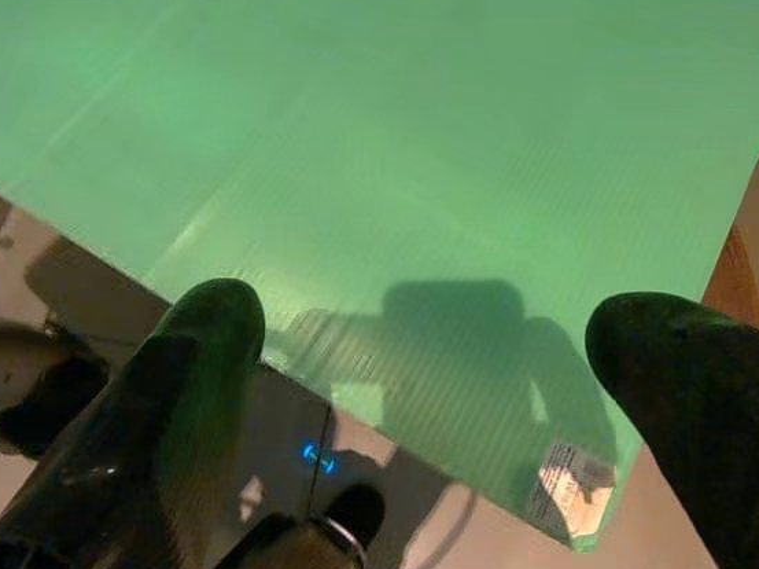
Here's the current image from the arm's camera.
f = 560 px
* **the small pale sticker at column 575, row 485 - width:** 22mm
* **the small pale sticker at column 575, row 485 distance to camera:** 180mm
